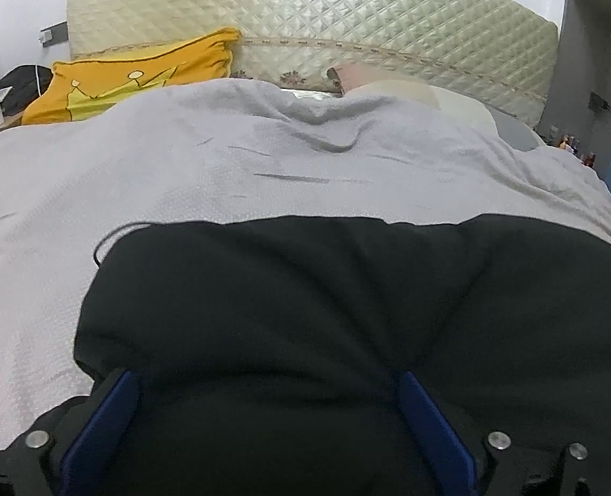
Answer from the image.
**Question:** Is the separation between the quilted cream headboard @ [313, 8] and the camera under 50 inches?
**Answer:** yes

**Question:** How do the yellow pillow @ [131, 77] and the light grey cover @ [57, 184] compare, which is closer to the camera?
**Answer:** light grey cover

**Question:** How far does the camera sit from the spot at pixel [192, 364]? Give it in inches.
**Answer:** 4

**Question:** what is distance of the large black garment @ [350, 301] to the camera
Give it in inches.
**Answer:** 5

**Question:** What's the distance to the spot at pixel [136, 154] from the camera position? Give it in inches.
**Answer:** 15

